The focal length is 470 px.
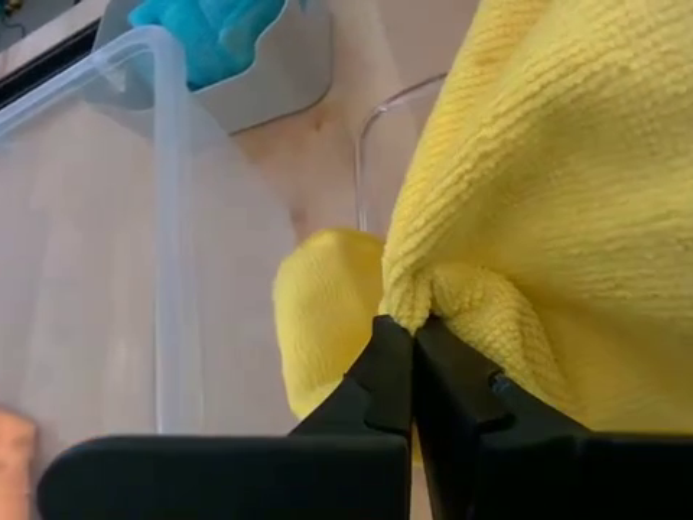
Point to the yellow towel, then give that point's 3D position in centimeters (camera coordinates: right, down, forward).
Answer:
(435,295), at (1.9, 0.8, 10.0)

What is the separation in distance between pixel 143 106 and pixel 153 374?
19.1 cm

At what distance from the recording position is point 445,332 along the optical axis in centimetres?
9.2

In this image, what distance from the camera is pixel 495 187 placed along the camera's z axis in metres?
0.100

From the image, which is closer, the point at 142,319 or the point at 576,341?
the point at 576,341

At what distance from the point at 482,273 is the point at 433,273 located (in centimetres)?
1.3

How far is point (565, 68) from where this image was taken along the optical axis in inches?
3.56

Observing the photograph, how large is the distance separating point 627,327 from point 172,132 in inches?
7.01

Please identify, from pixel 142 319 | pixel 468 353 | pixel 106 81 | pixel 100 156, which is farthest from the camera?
pixel 100 156

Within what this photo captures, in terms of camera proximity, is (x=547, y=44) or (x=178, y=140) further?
(x=178, y=140)

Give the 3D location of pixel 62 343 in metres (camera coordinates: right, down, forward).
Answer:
(-0.241, 0.071, 0.403)

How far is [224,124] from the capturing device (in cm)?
40.3

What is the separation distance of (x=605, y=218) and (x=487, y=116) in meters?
0.036

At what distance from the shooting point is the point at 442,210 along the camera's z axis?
0.099 m

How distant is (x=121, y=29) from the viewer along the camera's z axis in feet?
1.421

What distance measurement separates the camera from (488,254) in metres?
0.109

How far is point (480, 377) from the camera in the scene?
0.237ft

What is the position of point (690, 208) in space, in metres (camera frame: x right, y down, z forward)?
(0.072, -0.011, 0.095)
